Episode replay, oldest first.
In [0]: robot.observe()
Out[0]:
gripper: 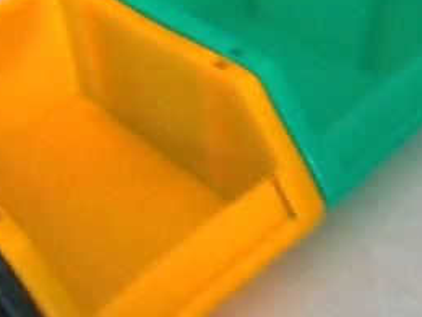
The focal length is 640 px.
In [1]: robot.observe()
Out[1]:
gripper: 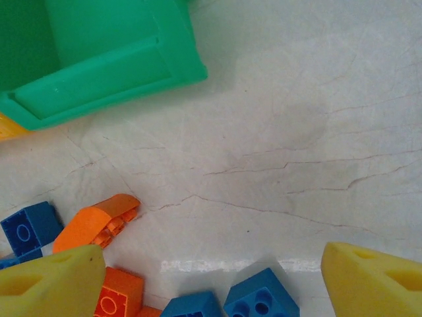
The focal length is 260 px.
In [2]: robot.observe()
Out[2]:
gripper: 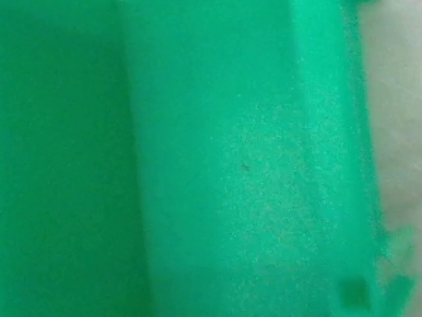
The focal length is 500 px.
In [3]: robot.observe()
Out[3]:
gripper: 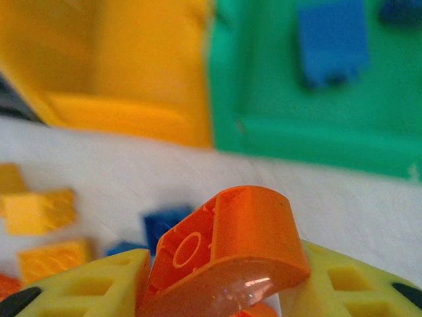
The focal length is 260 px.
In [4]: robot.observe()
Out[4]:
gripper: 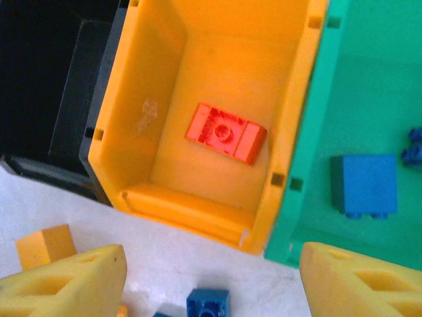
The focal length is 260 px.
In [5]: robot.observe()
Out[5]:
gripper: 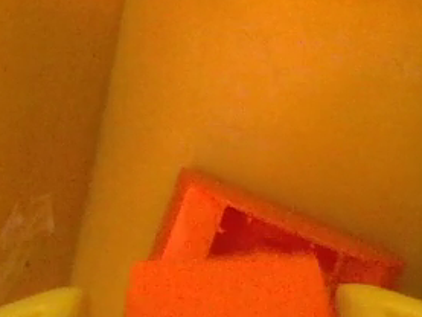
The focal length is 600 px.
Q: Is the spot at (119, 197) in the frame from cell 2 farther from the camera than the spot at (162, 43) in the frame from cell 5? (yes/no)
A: Yes
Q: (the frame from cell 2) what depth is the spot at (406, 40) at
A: About 0.166 meters
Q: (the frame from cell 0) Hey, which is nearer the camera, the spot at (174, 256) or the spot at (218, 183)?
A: The spot at (174, 256)
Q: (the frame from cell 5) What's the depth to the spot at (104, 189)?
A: About 0.180 meters
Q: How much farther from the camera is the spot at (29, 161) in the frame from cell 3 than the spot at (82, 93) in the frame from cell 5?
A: 0.070 meters
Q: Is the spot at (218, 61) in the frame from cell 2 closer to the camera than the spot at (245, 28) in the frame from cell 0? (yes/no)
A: Yes
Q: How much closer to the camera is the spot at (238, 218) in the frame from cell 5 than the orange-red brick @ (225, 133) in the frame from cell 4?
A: 0.054 meters
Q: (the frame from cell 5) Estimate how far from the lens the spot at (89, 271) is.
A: About 0.183 meters
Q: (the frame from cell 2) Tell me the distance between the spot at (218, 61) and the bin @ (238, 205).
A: About 0.057 meters
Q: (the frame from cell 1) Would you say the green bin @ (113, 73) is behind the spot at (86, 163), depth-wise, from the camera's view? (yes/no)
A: No
